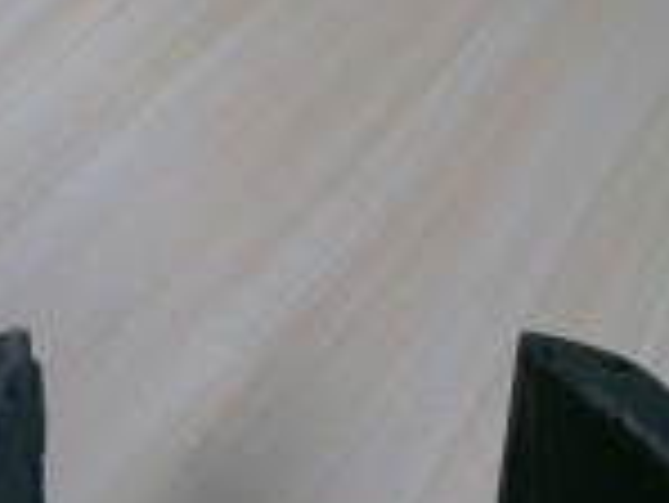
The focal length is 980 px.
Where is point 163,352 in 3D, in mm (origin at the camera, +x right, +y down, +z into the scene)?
(-29, 17, 162)

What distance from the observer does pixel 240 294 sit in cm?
17.3

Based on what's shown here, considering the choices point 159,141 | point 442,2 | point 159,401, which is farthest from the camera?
point 442,2

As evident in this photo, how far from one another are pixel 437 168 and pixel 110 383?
85 mm

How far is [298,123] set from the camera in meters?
0.20

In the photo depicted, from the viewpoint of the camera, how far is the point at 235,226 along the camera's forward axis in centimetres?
18.1

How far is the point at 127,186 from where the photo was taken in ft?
0.58

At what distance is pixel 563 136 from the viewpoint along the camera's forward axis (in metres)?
0.22

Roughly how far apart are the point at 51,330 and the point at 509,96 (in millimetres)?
118

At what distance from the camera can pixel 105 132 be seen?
18.3cm

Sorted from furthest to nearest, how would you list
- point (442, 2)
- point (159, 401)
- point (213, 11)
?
1. point (442, 2)
2. point (213, 11)
3. point (159, 401)

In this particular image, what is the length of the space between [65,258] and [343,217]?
5.5 centimetres

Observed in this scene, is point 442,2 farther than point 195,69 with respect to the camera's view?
Yes

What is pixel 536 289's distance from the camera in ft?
0.65

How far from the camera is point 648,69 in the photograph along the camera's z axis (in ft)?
0.81

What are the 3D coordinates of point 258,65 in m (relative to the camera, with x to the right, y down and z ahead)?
(-0.016, -0.038, 0.206)

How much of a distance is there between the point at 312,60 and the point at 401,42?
2.4cm

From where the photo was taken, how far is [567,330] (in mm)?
194

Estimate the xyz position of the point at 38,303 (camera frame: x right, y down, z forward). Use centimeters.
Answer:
(-5.0, 0.8, 15.8)

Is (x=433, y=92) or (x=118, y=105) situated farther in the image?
(x=433, y=92)

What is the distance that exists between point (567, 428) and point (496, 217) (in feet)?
0.38

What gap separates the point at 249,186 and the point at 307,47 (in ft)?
0.14

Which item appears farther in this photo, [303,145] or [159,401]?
[303,145]
